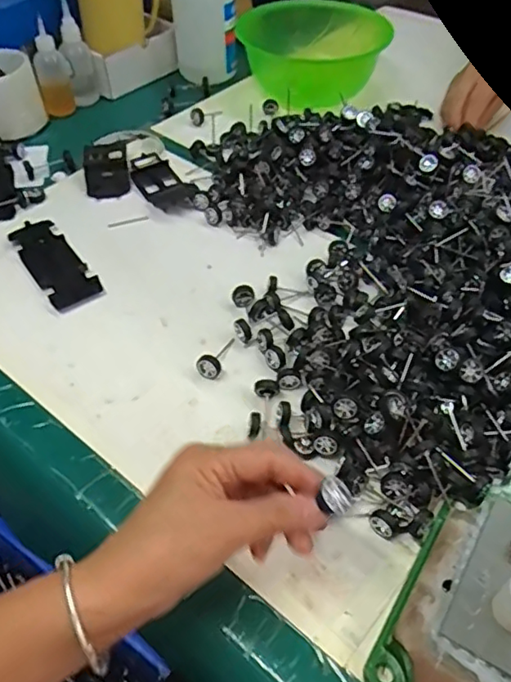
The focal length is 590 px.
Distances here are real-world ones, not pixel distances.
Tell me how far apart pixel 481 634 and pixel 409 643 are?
39 millimetres

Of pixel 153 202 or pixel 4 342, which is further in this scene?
pixel 153 202

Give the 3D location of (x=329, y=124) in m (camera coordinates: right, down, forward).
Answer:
(0.082, -0.239, 0.659)

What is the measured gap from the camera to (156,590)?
0.29 meters

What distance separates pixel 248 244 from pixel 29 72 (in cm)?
37.0

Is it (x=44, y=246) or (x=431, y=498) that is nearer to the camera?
(x=431, y=498)

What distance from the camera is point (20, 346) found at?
500 mm

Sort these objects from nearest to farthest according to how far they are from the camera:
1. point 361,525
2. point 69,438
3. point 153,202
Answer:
point 361,525 < point 69,438 < point 153,202

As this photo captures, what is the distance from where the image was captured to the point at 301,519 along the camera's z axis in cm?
30.8

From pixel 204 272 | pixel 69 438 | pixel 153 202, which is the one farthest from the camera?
pixel 153 202

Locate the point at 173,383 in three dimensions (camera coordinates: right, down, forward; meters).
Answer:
(-0.066, 0.035, 0.474)

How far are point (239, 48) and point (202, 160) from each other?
0.22 m

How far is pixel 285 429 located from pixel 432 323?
14.8cm

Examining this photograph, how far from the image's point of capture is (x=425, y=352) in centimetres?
43.8

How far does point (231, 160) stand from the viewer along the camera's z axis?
2.187ft

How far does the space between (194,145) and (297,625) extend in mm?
534

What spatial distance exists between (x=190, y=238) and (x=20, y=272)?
16.5 cm

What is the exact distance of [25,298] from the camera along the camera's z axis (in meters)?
0.53

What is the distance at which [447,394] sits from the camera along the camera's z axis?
43.5cm

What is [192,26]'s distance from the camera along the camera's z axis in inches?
30.59

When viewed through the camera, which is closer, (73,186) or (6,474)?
(73,186)

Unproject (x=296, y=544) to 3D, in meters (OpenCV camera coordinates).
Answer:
(0.022, 0.111, 0.317)

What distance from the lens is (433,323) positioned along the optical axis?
1.540 feet
